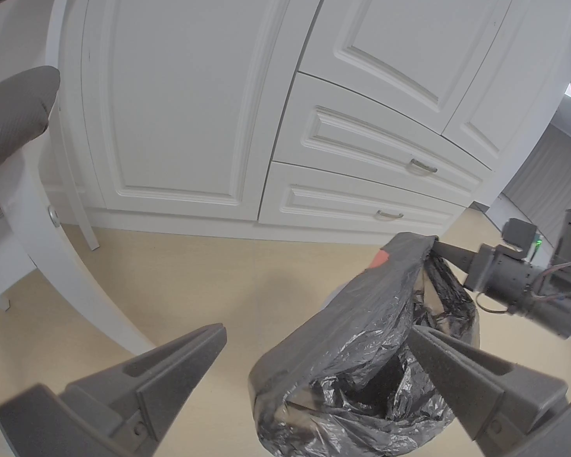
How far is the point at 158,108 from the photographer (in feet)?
1.014

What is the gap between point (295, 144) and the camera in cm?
39.9

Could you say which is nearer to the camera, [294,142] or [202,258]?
[294,142]

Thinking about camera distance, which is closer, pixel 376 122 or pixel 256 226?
pixel 376 122

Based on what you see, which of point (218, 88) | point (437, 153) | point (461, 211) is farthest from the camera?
point (461, 211)

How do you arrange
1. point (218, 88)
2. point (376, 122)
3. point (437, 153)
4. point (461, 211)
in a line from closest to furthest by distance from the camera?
point (218, 88)
point (376, 122)
point (437, 153)
point (461, 211)

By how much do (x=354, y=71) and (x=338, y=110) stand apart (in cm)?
8.1

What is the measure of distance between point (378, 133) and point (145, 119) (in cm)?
47.4

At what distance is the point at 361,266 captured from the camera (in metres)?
0.630

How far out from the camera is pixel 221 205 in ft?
1.598

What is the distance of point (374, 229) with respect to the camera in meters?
0.637

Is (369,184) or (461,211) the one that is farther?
(461,211)

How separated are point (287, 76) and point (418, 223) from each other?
660 mm

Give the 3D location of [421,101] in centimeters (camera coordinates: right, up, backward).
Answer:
(29.0, 28.5, -33.9)

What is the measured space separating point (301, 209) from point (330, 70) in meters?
0.333

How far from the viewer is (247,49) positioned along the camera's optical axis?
263mm

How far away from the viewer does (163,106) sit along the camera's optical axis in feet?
1.013

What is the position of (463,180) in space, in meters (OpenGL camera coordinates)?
(0.596, 0.168, -0.517)

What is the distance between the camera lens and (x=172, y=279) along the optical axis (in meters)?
0.454

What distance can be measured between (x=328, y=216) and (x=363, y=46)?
417mm

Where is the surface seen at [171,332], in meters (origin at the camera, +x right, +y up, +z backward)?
(-0.242, -0.212, -0.369)

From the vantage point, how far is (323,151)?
0.417m

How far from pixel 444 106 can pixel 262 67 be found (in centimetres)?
41.8
